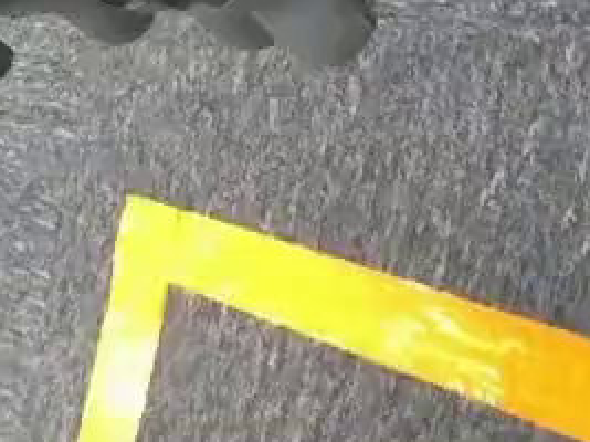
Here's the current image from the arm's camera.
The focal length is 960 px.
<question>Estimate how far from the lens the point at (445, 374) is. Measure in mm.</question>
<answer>573mm.</answer>
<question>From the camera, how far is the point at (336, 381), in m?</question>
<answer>It's about 0.605m away.</answer>
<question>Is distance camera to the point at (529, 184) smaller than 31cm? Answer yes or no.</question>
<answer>No.</answer>
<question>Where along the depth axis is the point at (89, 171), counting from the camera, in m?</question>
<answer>The camera is 0.709m from the point at (89, 171).</answer>
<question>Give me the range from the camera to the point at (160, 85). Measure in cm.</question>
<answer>67.9cm or so.</answer>
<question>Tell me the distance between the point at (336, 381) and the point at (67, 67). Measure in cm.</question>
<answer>Best guess: 31.5cm.</answer>
